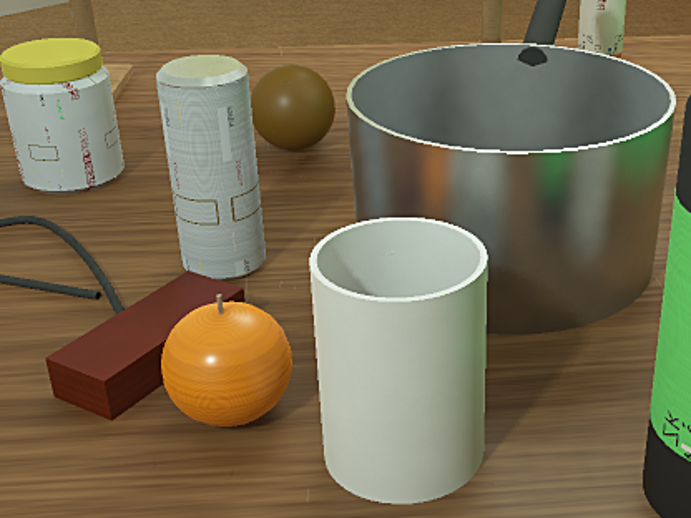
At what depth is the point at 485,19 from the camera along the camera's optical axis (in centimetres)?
90.5

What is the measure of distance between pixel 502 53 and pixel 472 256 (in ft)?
0.932

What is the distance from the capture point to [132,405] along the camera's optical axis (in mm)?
545

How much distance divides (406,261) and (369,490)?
10.9 centimetres

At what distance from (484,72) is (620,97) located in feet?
0.324

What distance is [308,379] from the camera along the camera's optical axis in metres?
0.557

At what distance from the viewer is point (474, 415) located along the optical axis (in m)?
0.462

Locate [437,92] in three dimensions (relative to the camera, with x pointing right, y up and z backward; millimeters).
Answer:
(64, 117, -708)

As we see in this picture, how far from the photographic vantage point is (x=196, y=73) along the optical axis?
23.68 inches

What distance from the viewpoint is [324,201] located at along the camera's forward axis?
2.482 ft

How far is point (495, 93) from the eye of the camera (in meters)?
0.715

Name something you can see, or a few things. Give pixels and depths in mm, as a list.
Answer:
- mug [401,356]: 427 mm
- jar [62,115]: 753 mm

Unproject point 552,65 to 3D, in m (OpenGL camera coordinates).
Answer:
(0.143, 0.135, -0.696)

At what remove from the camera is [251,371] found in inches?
19.46
